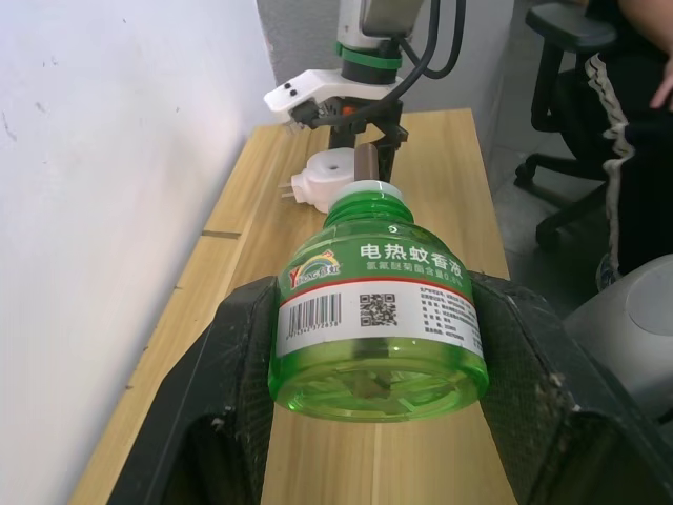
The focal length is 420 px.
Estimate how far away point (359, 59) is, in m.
0.298
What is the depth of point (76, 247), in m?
0.299
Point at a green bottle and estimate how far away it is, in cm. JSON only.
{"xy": [376, 344], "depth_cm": 6.6}
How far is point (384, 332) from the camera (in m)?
0.067
